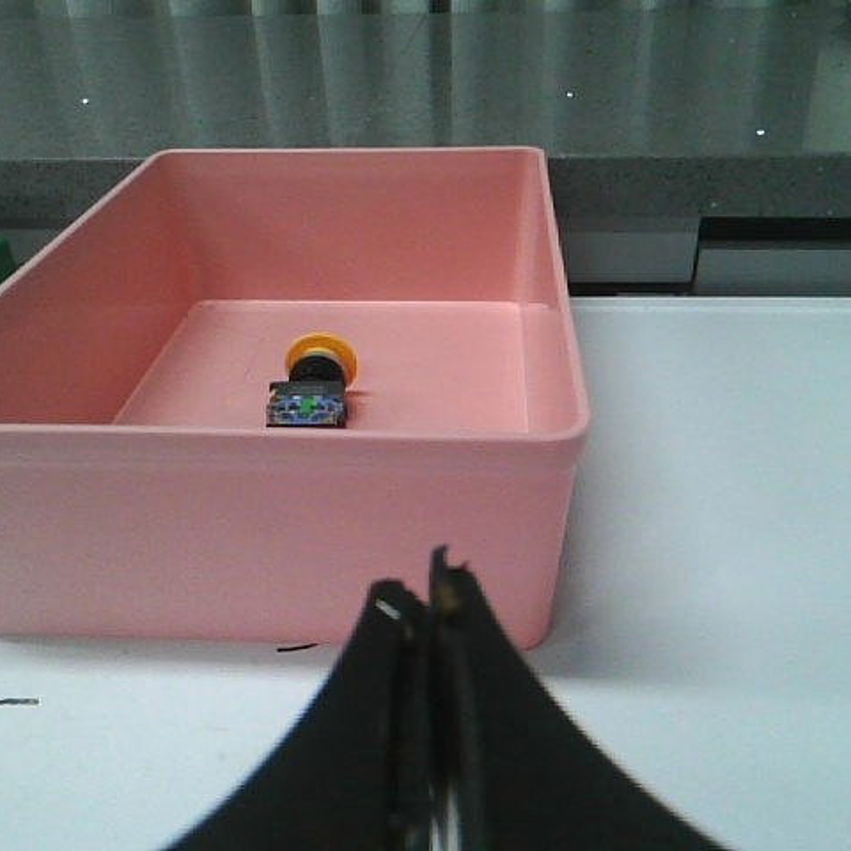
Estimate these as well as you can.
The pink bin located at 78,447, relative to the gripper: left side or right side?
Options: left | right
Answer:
left
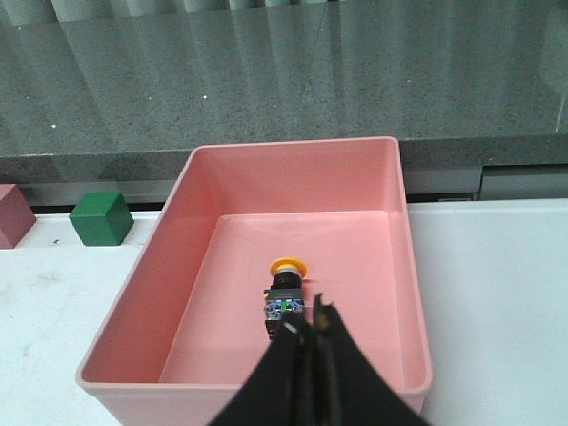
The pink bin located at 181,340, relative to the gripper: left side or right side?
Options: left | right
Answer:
left
